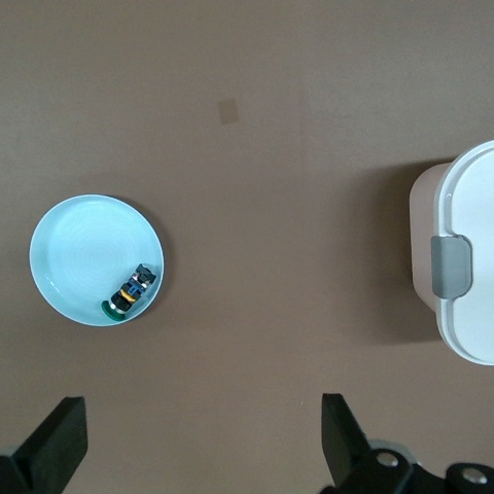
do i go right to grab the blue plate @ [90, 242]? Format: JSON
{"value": false}

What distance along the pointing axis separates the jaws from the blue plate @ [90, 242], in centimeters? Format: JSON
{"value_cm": 40.0}

